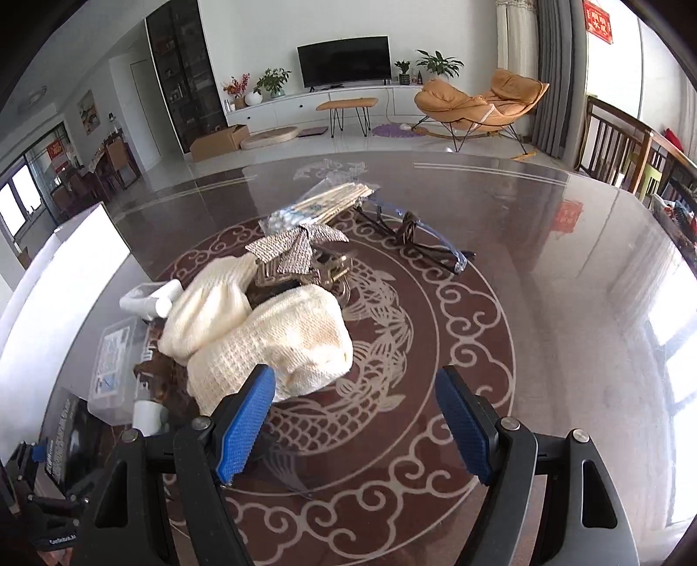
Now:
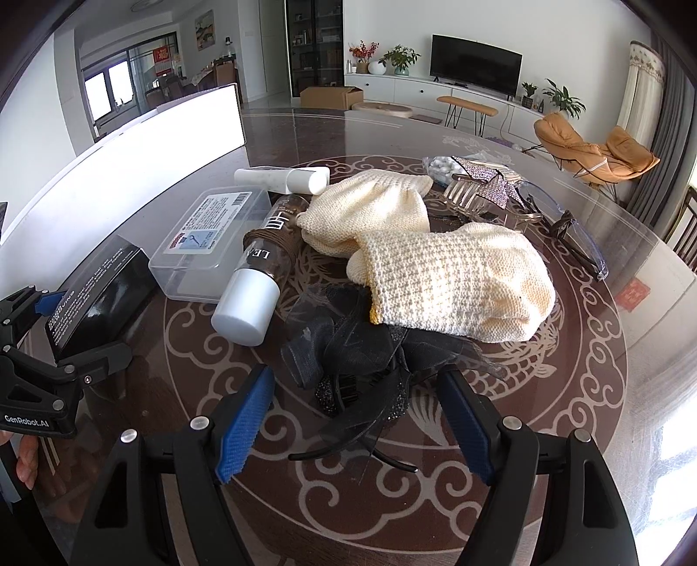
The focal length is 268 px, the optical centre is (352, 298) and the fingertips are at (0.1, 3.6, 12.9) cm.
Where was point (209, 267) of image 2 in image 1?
[120, 403]
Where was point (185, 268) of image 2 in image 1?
[112, 407]
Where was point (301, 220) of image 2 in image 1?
[159, 348]
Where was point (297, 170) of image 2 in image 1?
[150, 298]
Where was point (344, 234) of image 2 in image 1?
[187, 350]
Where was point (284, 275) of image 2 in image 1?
[165, 391]
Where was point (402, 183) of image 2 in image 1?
[223, 277]
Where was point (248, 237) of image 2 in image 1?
[135, 370]
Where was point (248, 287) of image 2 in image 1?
[143, 414]
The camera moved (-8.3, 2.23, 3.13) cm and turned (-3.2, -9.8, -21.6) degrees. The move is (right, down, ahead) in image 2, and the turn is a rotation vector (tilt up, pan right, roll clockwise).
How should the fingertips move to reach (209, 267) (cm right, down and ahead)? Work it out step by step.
In image 1: (120, 403)
Lens distortion: too large to triangulate
Depth by eye ≈ 12.5 cm
Right of the camera ≈ -7.4 cm
Down from the camera ≈ -1.6 cm
Offset = (right, down, depth) - fingertips = (-7.4, -1.6, 12.5) - (0.1, 3.6, 12.9) = (-7.5, -5.2, -0.4) cm
Would the fingertips close on that exact spot? no
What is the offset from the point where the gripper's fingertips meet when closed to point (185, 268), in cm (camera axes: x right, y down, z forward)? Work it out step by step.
In image 1: (112, 407)
Lens distortion: too large to triangulate
Depth by eye ≈ 12.4 cm
Right of the camera ≈ -9.0 cm
Down from the camera ≈ -1.6 cm
Offset = (right, down, depth) - fingertips = (-9.0, -1.6, 12.4) - (0.1, 3.6, 12.9) = (-9.1, -5.2, -0.5) cm
Would the fingertips close on that exact spot? no
